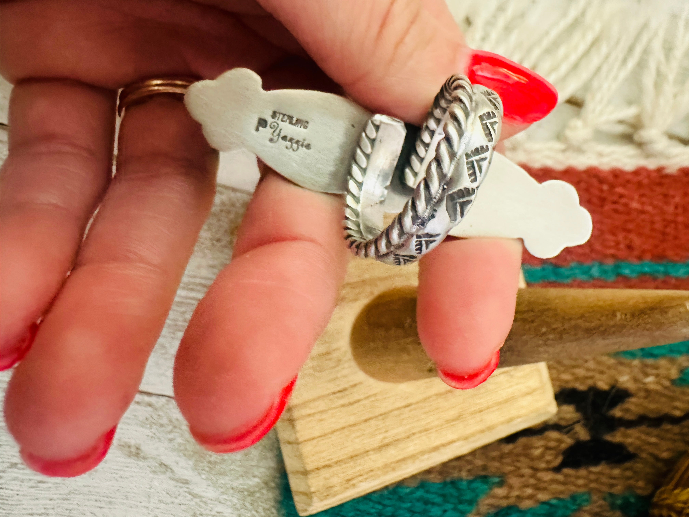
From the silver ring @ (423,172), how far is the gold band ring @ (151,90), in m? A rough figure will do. about 0.04 m
